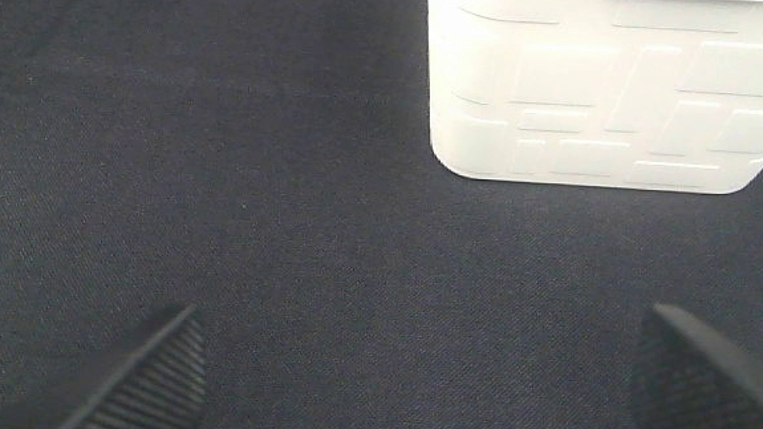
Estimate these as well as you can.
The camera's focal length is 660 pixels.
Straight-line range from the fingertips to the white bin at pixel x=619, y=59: 24cm.
